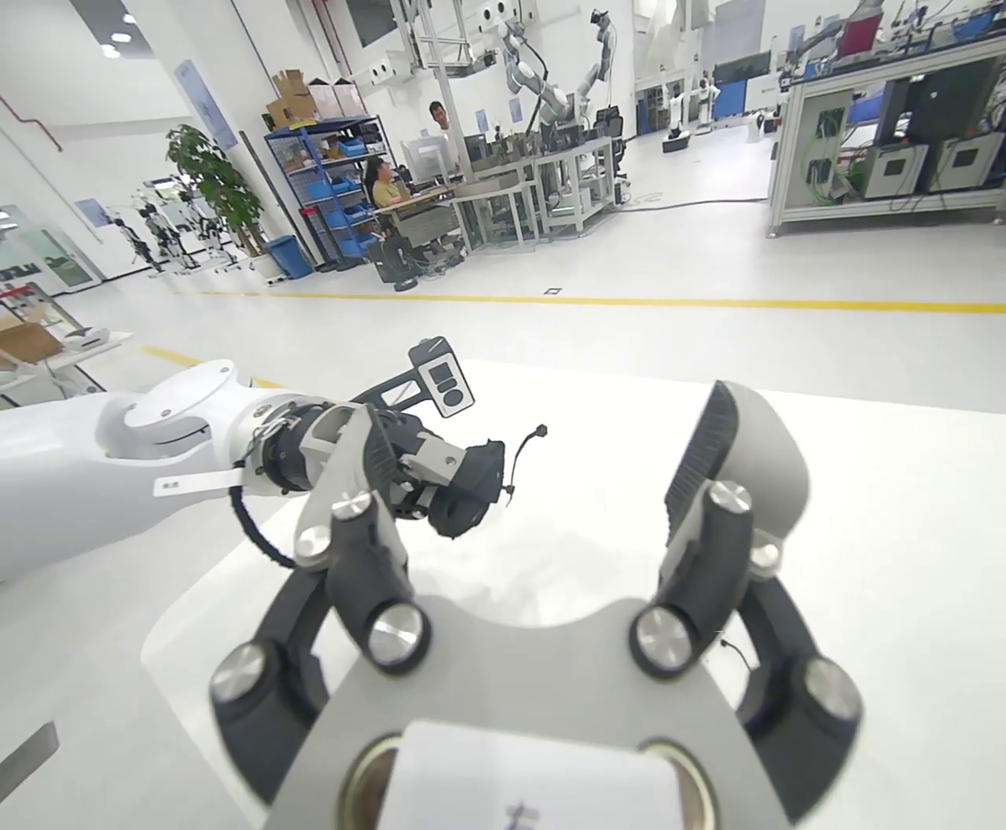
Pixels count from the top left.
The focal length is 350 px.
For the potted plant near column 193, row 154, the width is 53 centimeters.
